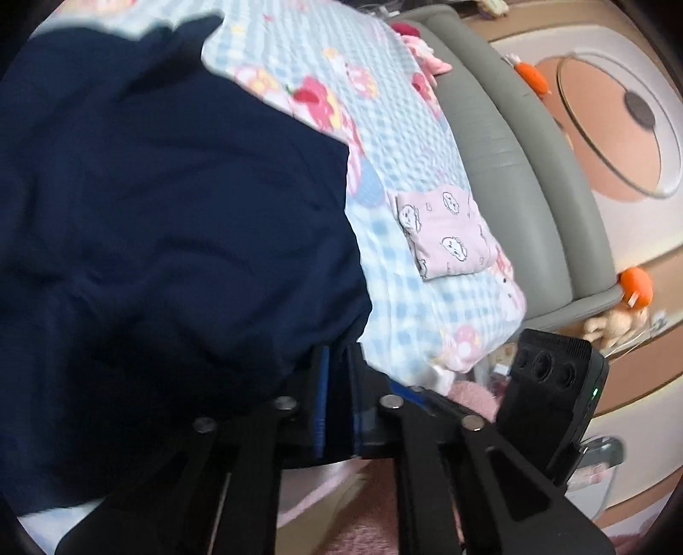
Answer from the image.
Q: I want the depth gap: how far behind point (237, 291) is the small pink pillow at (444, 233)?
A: 224 mm
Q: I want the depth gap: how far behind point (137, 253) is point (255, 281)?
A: 36 mm
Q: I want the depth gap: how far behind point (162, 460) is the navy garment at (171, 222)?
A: 53 mm
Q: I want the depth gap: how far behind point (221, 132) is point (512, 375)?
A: 25 mm
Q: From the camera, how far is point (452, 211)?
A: 362 mm
